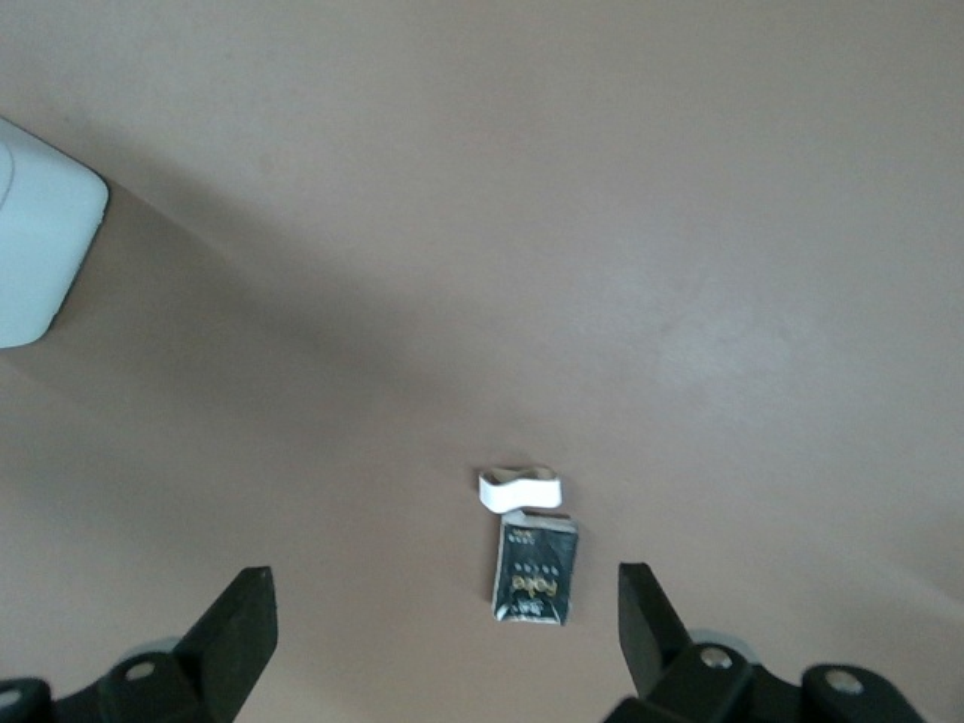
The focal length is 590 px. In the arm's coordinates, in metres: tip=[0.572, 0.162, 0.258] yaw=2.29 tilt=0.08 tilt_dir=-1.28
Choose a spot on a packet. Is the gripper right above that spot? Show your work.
Packet: at (535, 568)
Spot straight below the gripper: (492, 414)
Gap right in the picture: about 0.030 m
Gap up in the picture: about -0.104 m
Picture right, in the arm's axes = (cos(yaw), sin(yaw)) = (cos(2.29), sin(2.29)) = (-0.659, 0.752)
Picture up, in the arm's axes = (-sin(yaw), cos(yaw)) = (-0.752, -0.659)
Move = gap right * picture right + gap up * picture up = 0.030 * (-0.659, 0.752) + (-0.104) * (-0.752, -0.659) = (0.058, 0.091) m
Target = tip + move = (0.572, 0.162) + (0.058, 0.091) = (0.630, 0.253) m
Distance to move = sqrt(0.058^2 + 0.091^2) = 0.108 m
Lined up (within 0.02 m)? 0.108 >= 0.02, so no
